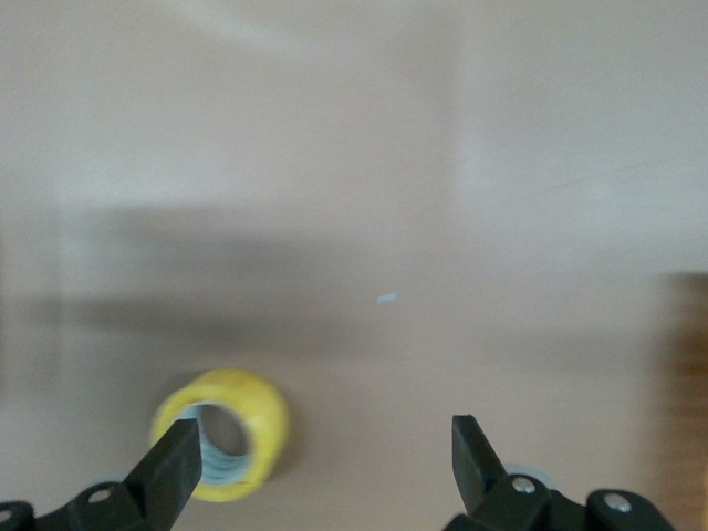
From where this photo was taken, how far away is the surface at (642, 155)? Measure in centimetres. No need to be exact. 36 cm.
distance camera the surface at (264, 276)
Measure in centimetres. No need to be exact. 41 cm.
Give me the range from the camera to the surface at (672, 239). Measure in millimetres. 364 mm.
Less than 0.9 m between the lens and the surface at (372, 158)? Yes.
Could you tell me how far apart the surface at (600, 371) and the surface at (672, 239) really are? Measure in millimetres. 129 mm.
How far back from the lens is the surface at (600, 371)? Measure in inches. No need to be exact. 15 in.
